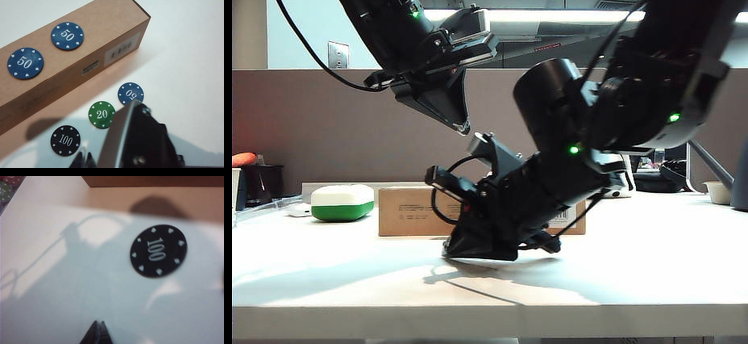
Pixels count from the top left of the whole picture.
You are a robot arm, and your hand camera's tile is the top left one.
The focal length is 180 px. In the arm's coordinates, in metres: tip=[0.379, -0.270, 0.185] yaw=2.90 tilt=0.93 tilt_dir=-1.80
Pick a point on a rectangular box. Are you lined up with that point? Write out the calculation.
Rectangular box: at (51, 67)
Where the gripper would land if lowered vertically: (94, 164)
Error right in the picture ≈ -0.050 m
Error up in the picture ≈ 0.098 m
Picture right, in the arm's axes = (cos(yaw), sin(yaw)) = (cos(2.90), sin(2.90)) = (-0.971, 0.239)
Picture up, in the arm's axes = (-sin(yaw), cos(yaw)) = (-0.239, -0.971)
Move = error right * picture right + error up * picture up = -0.050 * (-0.971, 0.239) + 0.098 * (-0.239, -0.971) = (0.025, -0.107) m
Goal = tip + move = (0.379, -0.270) + (0.025, -0.107) = (0.404, -0.377) m
Length of the move = sqrt(0.025^2 + (-0.107)^2) = 0.110 m
Lined up (within 0.02 m)? 0.110 >= 0.02, so no
